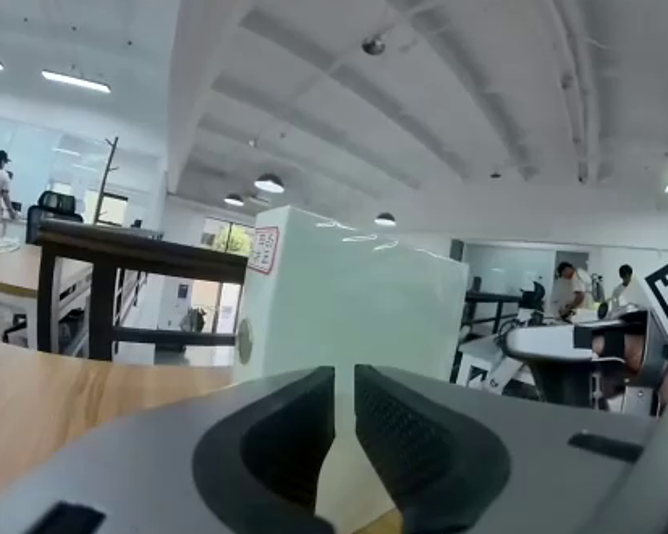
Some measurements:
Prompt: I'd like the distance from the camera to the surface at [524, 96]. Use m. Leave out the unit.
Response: 2.36

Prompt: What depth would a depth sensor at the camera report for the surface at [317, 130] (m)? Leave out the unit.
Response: 4.58

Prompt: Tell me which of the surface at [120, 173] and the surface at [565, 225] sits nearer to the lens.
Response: surface at [565, 225]

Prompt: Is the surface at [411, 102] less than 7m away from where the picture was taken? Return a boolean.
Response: True

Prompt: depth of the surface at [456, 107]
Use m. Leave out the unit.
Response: 3.15

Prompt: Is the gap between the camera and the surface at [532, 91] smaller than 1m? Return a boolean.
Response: False

